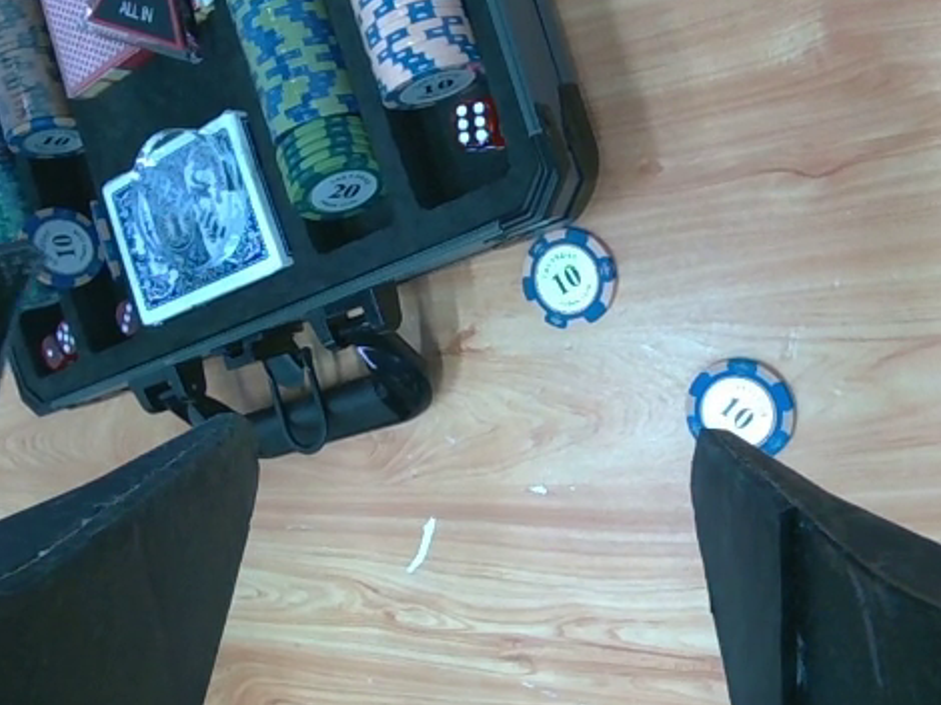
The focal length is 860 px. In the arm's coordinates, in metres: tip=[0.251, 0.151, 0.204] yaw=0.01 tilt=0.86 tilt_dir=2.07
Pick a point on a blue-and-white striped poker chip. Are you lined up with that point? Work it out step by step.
Blue-and-white striped poker chip: pixel (739, 393)
Going straight down, the gripper lands at: (740, 316)
Gap right in the image ≈ 0.002 m
Gap up in the image ≈ -0.028 m
Image right, in the arm's axes = (cos(yaw), sin(yaw)) = (cos(0.01), sin(0.01)) = (1.000, 0.010)
Image up, in the arm's axes = (-sin(yaw), cos(yaw)) = (-0.010, 1.000)
Move = gap right × image right + gap up × image up = 0.002 × (1.000, 0.010) + (-0.028) × (-0.010, 1.000) = (0.002, -0.028) m
Target = tip + move = (0.251, 0.151) + (0.002, -0.028) = (0.253, 0.123) m
Length of the move = √(0.002² + (-0.028)²) = 0.028 m
Lined up (within 0.02 m)? 0.028 ≥ 0.02, so no
